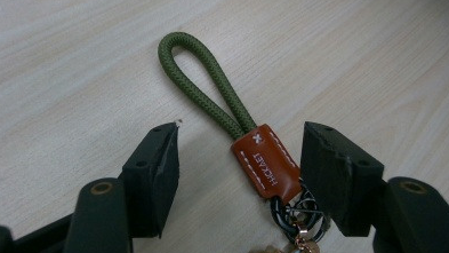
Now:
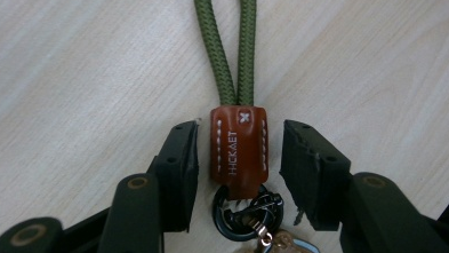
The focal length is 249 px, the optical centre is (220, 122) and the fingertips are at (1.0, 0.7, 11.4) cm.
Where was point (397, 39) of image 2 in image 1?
[382, 106]
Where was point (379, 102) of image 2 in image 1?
[369, 151]
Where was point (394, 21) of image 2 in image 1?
[380, 92]
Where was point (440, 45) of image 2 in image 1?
[414, 116]
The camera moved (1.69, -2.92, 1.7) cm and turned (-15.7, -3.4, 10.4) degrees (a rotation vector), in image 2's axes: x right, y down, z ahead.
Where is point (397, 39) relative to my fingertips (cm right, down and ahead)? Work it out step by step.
In image 1: (382, 106)
Lens distortion: small
With the camera's turn undone = (382, 106) rotated by (15.7, 3.4, -10.4) degrees = (405, -3)
Parallax in y = -3 - 39 = -42 px
Pixels from centre = -3 - 122 = -125 px
Depth = (focal length * move down - pixels from centre * move ahead) / parallax = (249 * (-2.92) - (-125) * 1.7) / (-42) = (-727.08 - (-212.5)) / (-42) = -514.58 / (-42) = 12.3 cm
Right of the camera = (x - centre x) * depth / focal length = (397 - 220) * 12.3 / 249 = 8.7 cm
Down from the camera = (y - centre y) * depth / focal length = (39 - 122) * 12.3 / 249 = -4.1 cm
Offset = (right, down, depth) - fingertips = (8.7, -4.1, 12.3) - (1.0, 0.7, 11.4) = (7.7, -4.8, 0.9) cm
Between the fingers? no
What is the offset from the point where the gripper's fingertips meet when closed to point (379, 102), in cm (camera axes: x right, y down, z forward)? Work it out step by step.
In image 1: (369, 151)
Lens distortion: small
With the camera's turn undone = (369, 151) rotated by (15.7, 3.4, -10.4) degrees = (390, 52)
Parallax in y = 52 - 102 = -50 px
Pixels from centre = 52 - 122 = -70 px
Depth = (focal length * move down - pixels from centre * move ahead) / parallax = (249 * (-2.92) - (-70) * 1.7) / (-50) = (-727.08 - (-119)) / (-50) = -608.08 / (-50) = 12.2 cm
Right of the camera = (x - centre x) * depth / focal length = (379 - 220) * 12.2 / 249 = 7.8 cm
Down from the camera = (y - centre y) * depth / focal length = (102 - 122) * 12.2 / 249 = -1.0 cm
Offset = (right, down, depth) - fingertips = (7.8, -1.0, 12.2) - (1.0, 0.7, 11.4) = (6.8, -1.7, 0.8) cm
Between the fingers? no
